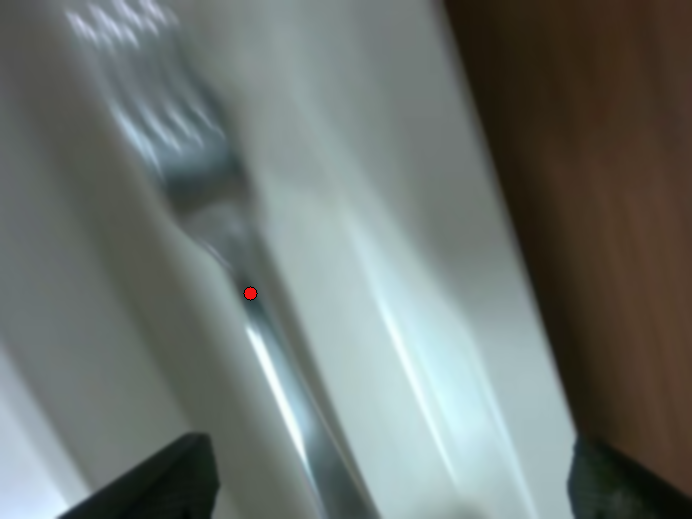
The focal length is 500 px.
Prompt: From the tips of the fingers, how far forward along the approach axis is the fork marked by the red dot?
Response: 6.8 cm

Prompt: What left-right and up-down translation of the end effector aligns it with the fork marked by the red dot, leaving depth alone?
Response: Left 4.3 cm, up 0.1 cm

